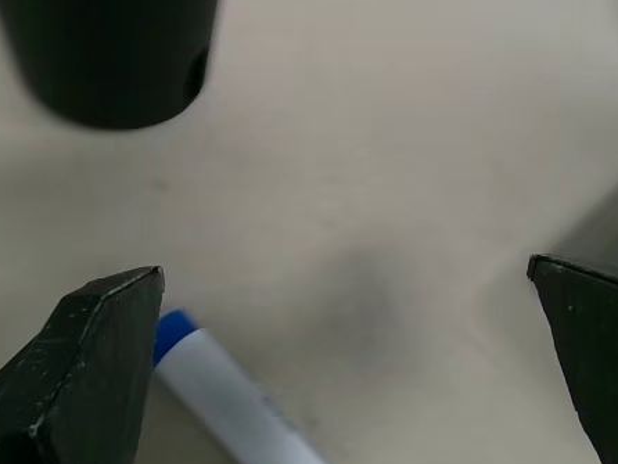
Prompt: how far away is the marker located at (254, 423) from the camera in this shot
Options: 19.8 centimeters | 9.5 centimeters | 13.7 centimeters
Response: 13.7 centimeters

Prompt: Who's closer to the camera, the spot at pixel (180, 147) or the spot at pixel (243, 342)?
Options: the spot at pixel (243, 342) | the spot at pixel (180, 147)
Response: the spot at pixel (243, 342)

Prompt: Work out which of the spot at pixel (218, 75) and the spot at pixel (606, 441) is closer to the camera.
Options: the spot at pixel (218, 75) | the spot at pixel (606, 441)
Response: the spot at pixel (606, 441)

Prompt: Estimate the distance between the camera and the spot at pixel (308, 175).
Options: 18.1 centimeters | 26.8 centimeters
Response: 18.1 centimeters

